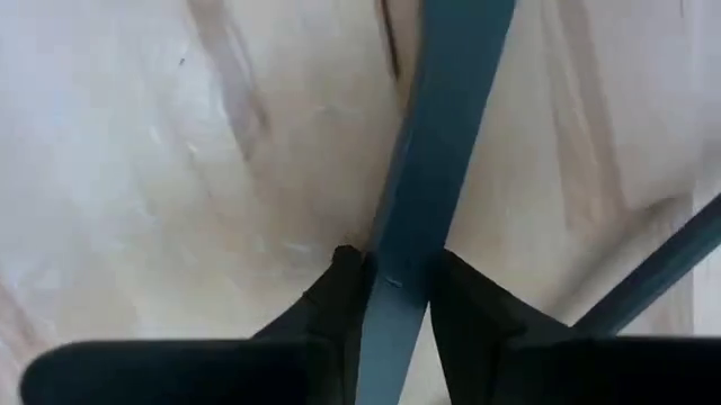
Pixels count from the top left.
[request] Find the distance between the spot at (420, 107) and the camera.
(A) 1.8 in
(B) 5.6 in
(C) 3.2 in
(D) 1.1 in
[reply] (C)
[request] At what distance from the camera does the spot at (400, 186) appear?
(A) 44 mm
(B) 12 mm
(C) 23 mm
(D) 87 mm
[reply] (D)
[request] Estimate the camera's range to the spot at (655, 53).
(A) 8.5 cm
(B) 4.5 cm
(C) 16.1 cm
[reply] (A)
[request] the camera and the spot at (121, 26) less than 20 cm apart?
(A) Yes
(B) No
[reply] (A)
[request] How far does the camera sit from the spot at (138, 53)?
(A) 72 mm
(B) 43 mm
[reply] (A)
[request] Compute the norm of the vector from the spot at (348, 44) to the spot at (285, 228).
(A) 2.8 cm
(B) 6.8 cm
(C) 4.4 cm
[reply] (C)
